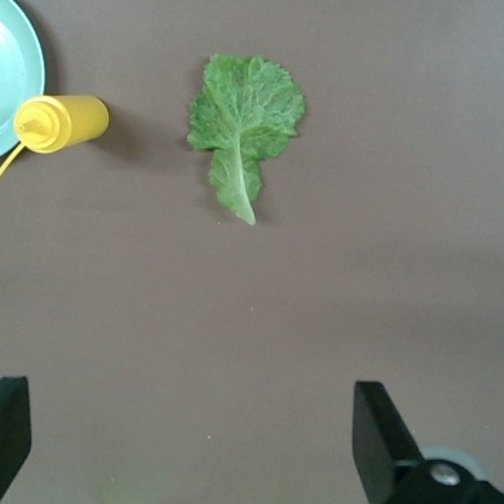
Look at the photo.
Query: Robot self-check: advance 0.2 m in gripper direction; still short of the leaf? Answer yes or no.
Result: yes
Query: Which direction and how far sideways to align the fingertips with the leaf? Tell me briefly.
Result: Roughly 0.029 m to the right for the leaf.
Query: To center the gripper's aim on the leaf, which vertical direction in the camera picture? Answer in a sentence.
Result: Head up to aim at the leaf.
